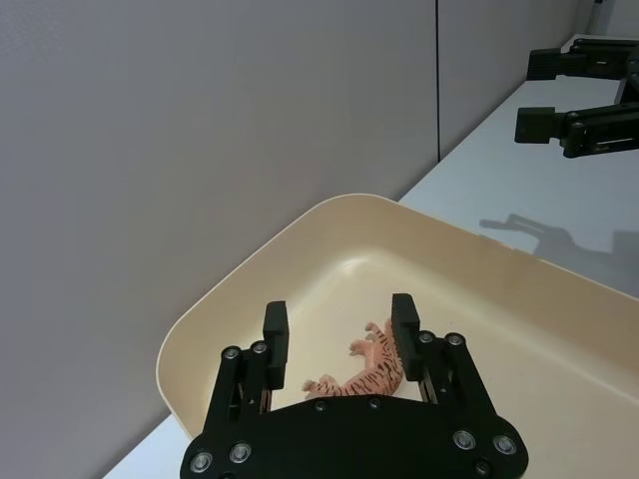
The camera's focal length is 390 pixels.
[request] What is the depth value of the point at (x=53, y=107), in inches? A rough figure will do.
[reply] roughly 8 in
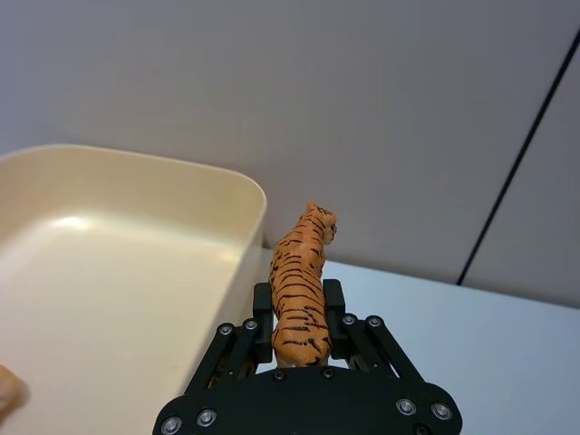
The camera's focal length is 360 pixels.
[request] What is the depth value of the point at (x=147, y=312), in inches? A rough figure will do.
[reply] roughly 11 in
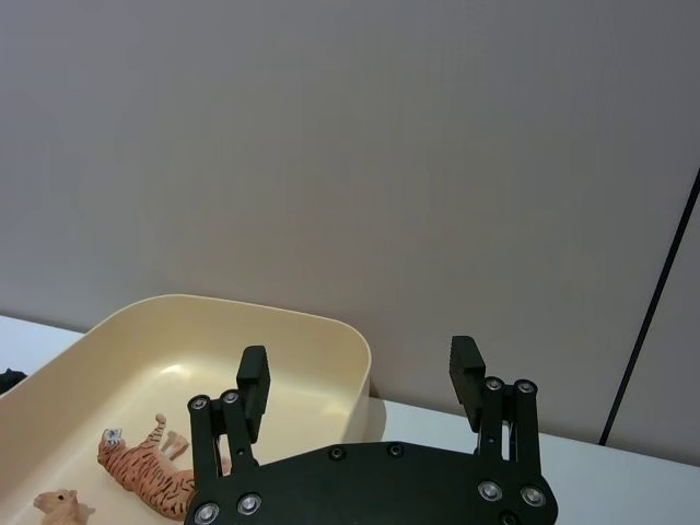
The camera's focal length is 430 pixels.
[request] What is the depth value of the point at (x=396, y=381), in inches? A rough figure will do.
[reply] roughly 15 in
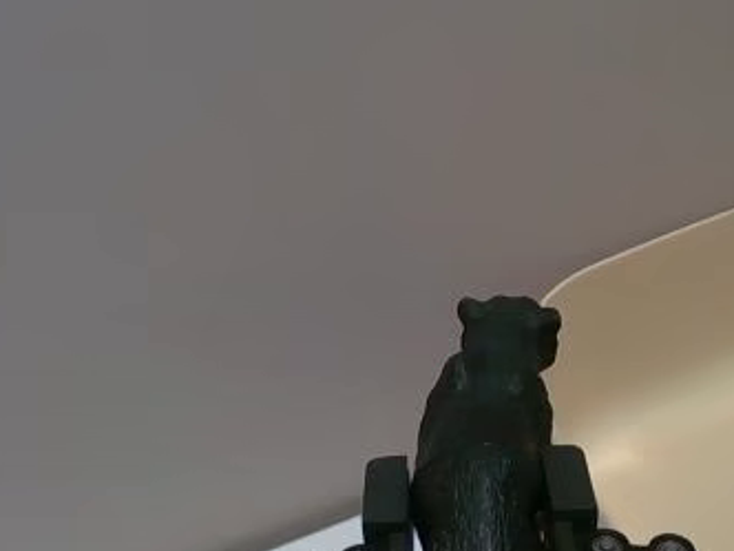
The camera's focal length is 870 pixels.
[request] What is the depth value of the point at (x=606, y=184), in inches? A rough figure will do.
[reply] roughly 12 in
